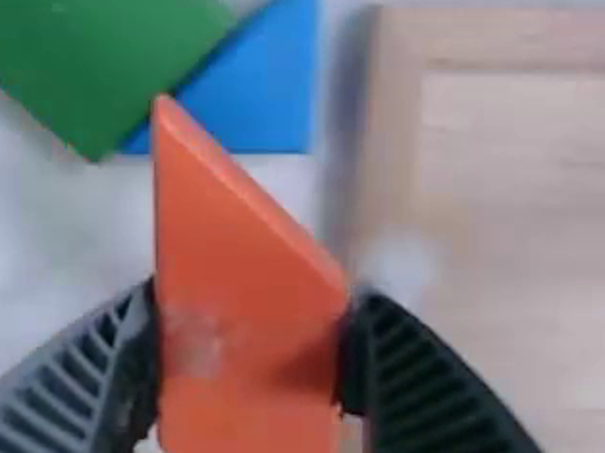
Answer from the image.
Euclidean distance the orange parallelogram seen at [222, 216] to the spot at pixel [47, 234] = 0.062 m
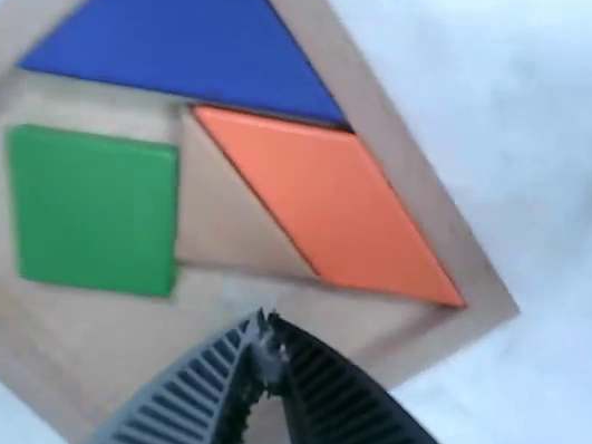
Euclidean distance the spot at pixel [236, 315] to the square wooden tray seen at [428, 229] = 0.053 m
